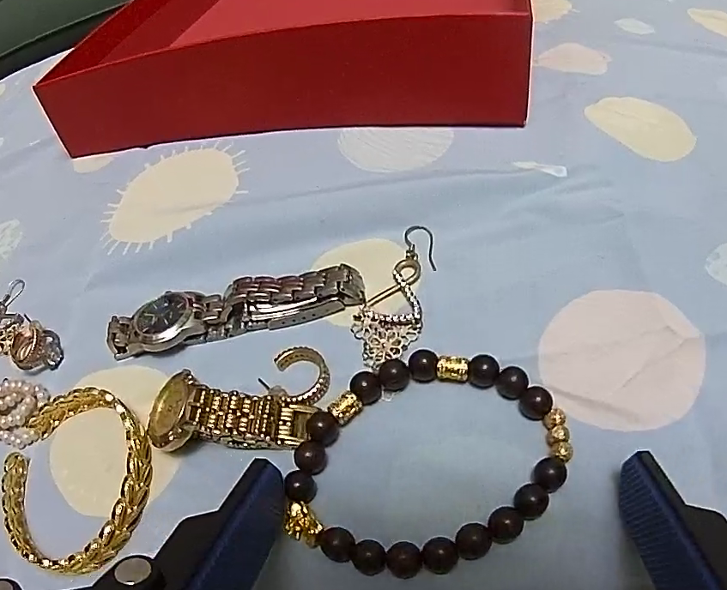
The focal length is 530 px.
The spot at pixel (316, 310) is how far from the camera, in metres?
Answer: 0.156 m.
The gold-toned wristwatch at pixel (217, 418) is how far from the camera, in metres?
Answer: 0.130 m.
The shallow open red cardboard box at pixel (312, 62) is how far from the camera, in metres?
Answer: 0.193 m.
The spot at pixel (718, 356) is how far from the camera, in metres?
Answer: 0.122 m.
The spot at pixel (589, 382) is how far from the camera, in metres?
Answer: 0.127 m.
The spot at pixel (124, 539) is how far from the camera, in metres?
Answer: 0.122 m.
